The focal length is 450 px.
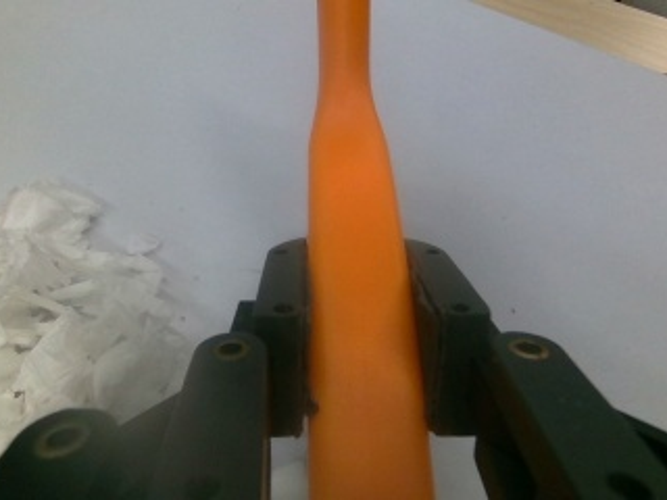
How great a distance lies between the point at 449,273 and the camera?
0.092 meters

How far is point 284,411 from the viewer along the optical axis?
0.080 meters

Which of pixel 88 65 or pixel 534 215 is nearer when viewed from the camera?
pixel 534 215

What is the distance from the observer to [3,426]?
5.49 inches

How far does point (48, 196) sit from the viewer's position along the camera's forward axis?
0.620ft

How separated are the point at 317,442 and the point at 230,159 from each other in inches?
6.05

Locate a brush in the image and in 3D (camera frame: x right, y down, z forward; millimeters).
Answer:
(353, 259), at (4, 2, 97)

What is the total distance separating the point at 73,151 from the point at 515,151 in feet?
0.678

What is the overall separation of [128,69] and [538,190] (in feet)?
0.706

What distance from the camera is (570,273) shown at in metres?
0.182

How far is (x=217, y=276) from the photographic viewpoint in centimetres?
17.3

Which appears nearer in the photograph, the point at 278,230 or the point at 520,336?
the point at 520,336

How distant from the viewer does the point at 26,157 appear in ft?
0.660

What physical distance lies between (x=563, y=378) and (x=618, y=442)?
0.49 inches

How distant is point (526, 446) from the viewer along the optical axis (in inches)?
2.24

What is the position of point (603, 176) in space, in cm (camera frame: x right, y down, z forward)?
(12.3, -3.4, 21.0)

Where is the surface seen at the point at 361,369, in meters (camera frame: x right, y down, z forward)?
(0.005, 0.022, 0.083)

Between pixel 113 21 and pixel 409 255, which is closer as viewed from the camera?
pixel 409 255
